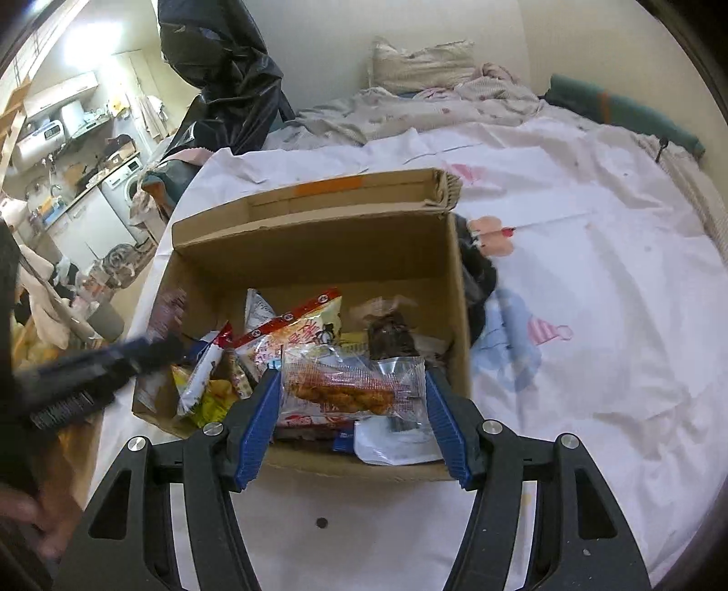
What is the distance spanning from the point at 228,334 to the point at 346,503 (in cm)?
18.3

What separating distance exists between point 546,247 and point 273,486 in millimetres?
417

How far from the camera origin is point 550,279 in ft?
0.887

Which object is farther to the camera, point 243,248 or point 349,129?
point 349,129

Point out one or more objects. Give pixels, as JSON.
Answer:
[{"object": "white sheet", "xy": [591, 364]}]

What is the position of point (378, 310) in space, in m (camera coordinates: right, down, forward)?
(0.023, 0.007, 0.260)

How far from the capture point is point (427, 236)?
0.720 ft

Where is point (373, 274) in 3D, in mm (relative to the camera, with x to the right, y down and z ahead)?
(21, -29, 285)

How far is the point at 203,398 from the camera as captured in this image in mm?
207

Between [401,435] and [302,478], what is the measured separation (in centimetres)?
10.7

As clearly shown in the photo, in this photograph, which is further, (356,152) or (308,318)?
(356,152)

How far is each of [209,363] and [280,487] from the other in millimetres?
130

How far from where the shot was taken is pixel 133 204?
2.264 ft

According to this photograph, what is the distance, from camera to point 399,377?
0.389 ft

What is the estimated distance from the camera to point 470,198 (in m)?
0.421

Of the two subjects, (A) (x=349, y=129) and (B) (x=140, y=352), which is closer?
(B) (x=140, y=352)

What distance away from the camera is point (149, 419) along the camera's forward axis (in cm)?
18.4

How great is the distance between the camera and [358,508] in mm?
185
